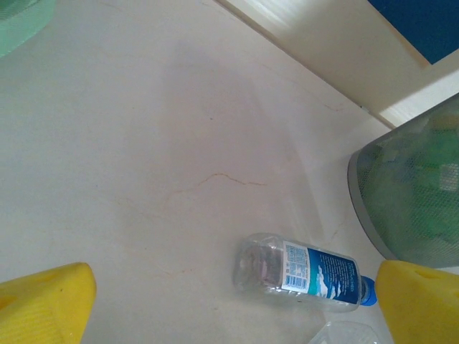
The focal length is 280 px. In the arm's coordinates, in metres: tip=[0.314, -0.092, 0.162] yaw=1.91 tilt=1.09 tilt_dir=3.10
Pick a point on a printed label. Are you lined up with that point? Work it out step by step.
Printed label: pixel (316, 272)
Going straight down, the gripper lands at: (114, 307)
Gap right in the picture ≈ 0.155 m
Gap up in the picture ≈ 0.029 m
Picture right, in the arm's axes = (cos(yaw), sin(yaw)) = (cos(1.91), sin(1.91)) = (-0.333, 0.943)
Picture up, in the arm's axes = (-sin(yaw), cos(yaw)) = (-0.943, -0.333)
Move = gap right × picture right + gap up × picture up = 0.155 × (-0.333, 0.943) + 0.029 × (-0.943, -0.333) = (-0.079, 0.137) m
New position = tip + move = (0.314, -0.092) + (-0.079, 0.137) = (0.235, 0.045) m
Length of the move = √((-0.079)² + 0.137²) = 0.158 m
Lined up (within 0.02 m)? 0.158 ≥ 0.02, so no
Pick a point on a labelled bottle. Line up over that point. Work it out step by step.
Labelled bottle: pixel (276, 265)
Going straight down, the gripper lands at: (114, 307)
Gap right in the picture ≈ 0.114 m
Gap up in the picture ≈ 0.033 m
Picture right, in the arm's axes = (cos(yaw), sin(yaw)) = (cos(1.91), sin(1.91)) = (-0.333, 0.943)
Picture up, in the arm's axes = (-sin(yaw), cos(yaw)) = (-0.943, -0.333)
Move = gap right × picture right + gap up × picture up = 0.114 × (-0.333, 0.943) + 0.033 × (-0.943, -0.333) = (-0.069, 0.097) m
New position = tip + move = (0.314, -0.092) + (-0.069, 0.097) = (0.245, 0.005) m
Length of the move = √((-0.069)² + 0.097²) = 0.119 m
Lined up before the move (within 0.02 m)? 0.119 ≥ 0.02, so no
